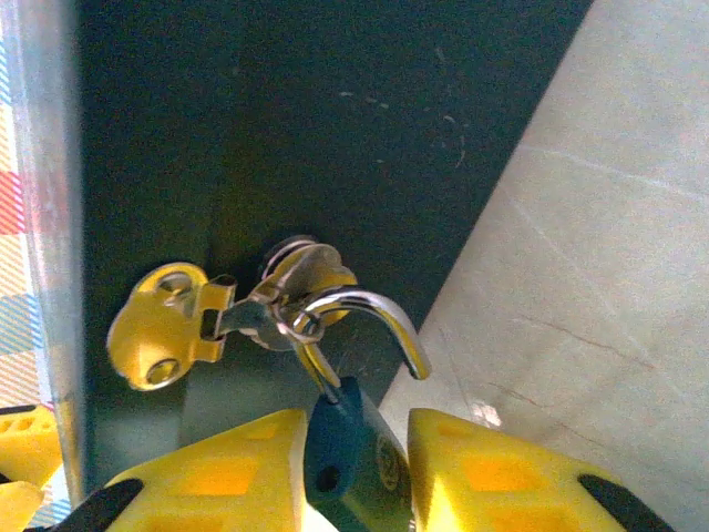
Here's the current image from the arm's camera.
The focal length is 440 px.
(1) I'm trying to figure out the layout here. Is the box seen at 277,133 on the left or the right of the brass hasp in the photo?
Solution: right
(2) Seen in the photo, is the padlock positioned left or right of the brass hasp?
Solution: right
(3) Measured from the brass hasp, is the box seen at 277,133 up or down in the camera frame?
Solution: up
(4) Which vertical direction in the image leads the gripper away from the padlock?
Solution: down
